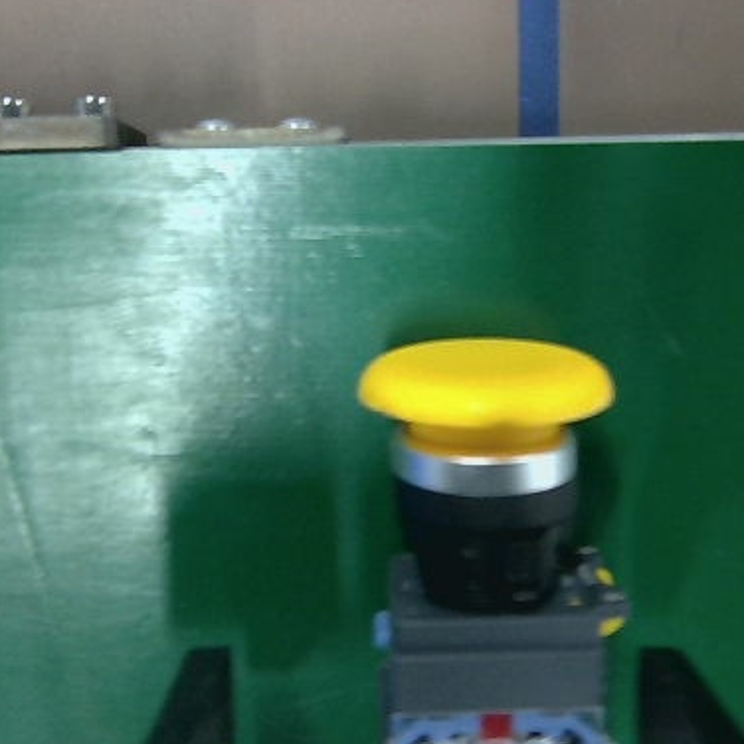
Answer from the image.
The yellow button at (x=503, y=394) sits 54 mm from the gripper's fingertips.
